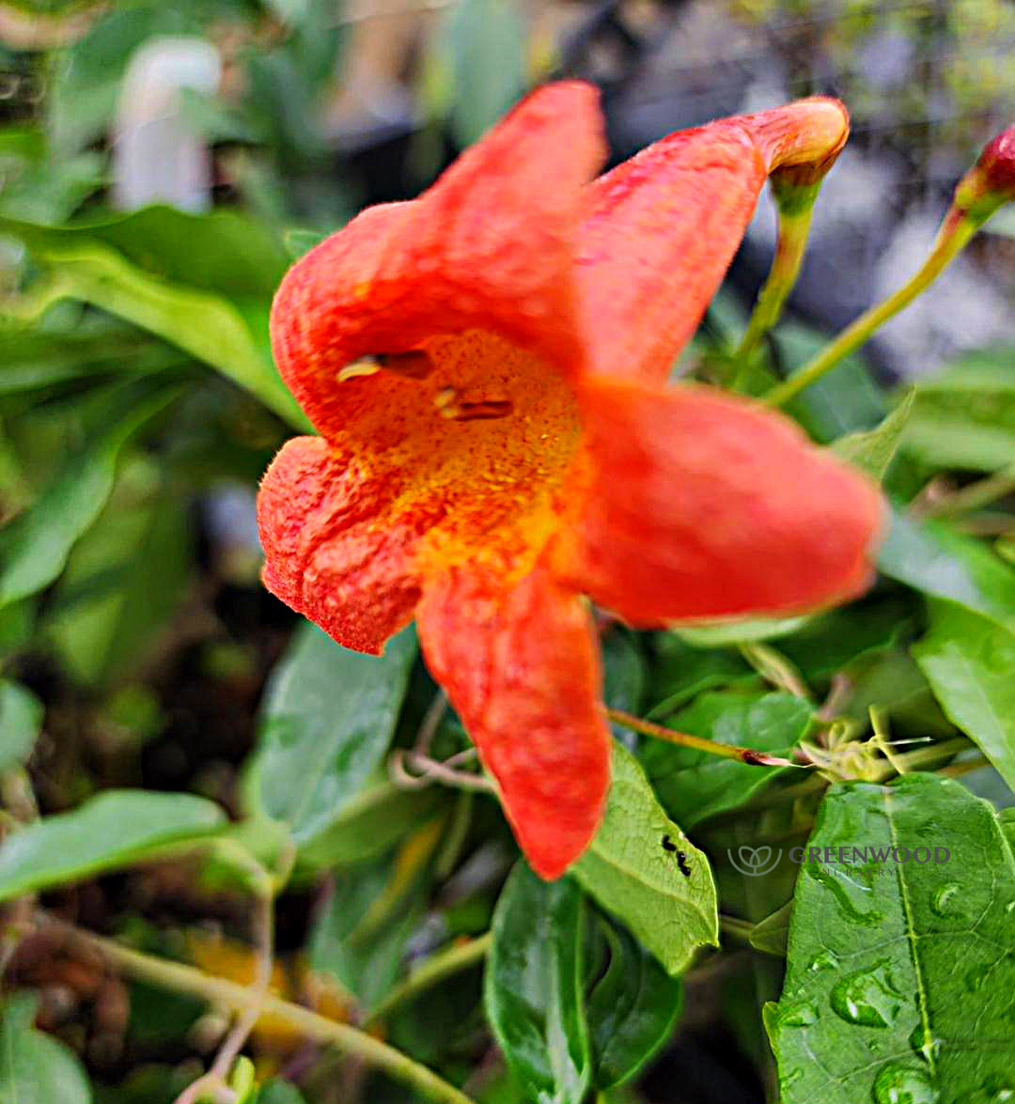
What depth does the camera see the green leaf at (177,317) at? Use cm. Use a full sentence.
From the viewpoint of this photo, the green leaf at (177,317) is 16 centimetres away.
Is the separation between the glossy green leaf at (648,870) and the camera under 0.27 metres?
Yes
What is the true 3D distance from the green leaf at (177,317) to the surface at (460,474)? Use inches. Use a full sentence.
The segment joining the green leaf at (177,317) and the surface at (460,474) has a length of 2 inches.
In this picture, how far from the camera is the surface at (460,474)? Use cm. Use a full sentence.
From where the picture was taken, the surface at (460,474) is about 12 centimetres away.
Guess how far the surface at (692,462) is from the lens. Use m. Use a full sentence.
The depth of the surface at (692,462) is 0.09 metres.
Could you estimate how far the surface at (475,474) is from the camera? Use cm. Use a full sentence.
The surface at (475,474) has a depth from the camera of 12 centimetres.
